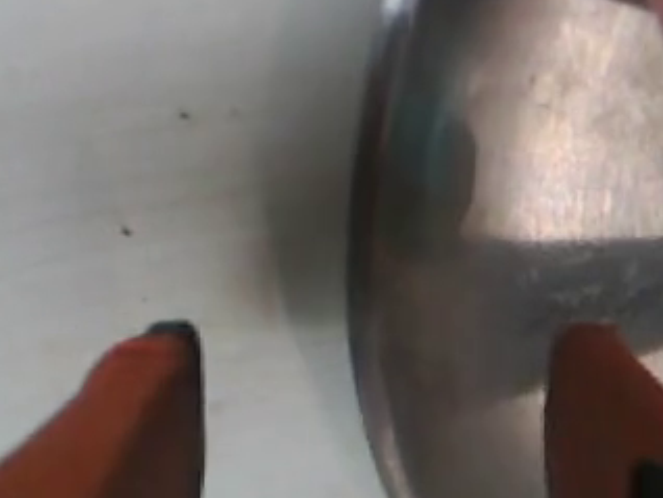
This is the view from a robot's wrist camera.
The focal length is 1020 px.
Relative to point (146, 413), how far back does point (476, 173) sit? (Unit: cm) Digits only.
3.2
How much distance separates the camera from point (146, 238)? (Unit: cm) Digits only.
13.2
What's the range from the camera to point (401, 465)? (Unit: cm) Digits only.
14.9
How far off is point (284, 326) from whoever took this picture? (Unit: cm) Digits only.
14.3
